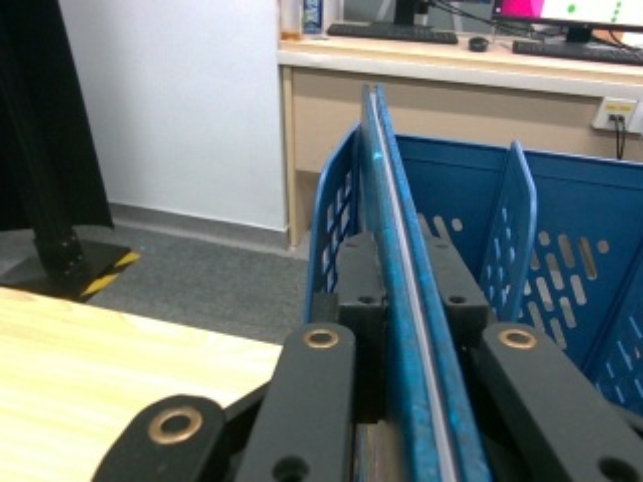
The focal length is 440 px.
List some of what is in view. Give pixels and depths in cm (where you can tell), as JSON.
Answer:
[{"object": "thin blue book", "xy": [392, 201]}, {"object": "blue file rack", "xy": [573, 262], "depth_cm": 24.3}]

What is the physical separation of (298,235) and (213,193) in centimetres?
35.1

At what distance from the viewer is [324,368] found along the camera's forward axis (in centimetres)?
6.3

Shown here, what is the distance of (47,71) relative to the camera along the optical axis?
125.9 centimetres

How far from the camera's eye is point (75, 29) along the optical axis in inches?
57.66

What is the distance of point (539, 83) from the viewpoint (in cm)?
114.7

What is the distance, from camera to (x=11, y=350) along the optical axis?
18.23 inches

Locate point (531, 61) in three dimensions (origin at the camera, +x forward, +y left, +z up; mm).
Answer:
(1209, -606, 519)

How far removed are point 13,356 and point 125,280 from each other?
1.14m

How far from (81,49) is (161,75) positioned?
0.960ft

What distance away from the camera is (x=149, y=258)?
163.9 centimetres

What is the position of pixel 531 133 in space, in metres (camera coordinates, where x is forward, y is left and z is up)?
(1.233, -0.617, 0.316)

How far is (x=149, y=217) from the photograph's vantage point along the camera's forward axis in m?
1.80

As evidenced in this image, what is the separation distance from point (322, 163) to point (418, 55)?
1.513ft

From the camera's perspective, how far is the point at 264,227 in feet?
5.47

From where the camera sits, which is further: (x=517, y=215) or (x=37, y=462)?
(x=37, y=462)

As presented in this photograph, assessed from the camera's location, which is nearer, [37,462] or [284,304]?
[37,462]
